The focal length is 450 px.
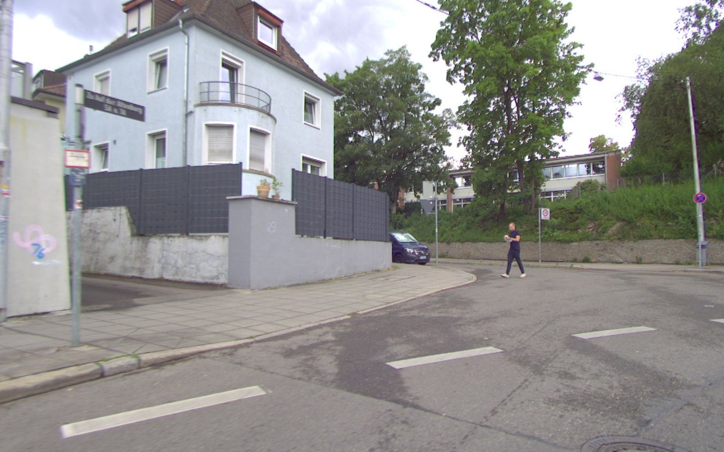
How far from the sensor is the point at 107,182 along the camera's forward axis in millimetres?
13701

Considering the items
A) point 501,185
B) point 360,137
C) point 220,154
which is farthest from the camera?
point 360,137

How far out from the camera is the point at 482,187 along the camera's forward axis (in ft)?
95.0

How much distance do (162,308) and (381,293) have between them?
481 centimetres

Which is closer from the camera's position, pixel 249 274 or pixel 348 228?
pixel 249 274

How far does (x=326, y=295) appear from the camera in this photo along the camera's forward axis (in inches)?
403

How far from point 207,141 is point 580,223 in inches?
816

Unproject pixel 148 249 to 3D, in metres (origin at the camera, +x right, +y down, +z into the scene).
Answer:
(-5.88, 0.62, 12.64)

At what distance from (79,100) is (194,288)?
6.49 m

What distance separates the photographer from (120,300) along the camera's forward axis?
906 centimetres

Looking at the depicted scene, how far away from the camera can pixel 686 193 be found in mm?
22129

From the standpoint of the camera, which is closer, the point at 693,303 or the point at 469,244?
the point at 693,303

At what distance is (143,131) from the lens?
57.1 ft

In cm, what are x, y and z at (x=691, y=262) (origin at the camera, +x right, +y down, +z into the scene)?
(1538, 164, 2035)

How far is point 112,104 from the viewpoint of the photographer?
18.8ft

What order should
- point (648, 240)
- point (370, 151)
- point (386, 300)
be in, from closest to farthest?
point (386, 300) → point (648, 240) → point (370, 151)

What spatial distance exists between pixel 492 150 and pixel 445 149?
9828mm

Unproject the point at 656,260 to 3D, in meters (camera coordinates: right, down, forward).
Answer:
(14.55, 1.62, 21.66)

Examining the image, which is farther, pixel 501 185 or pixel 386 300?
pixel 501 185

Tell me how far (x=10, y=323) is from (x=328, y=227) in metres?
8.55

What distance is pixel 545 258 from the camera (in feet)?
86.9

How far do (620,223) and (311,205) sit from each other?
1845 cm

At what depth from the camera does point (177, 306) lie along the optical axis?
28.6 ft
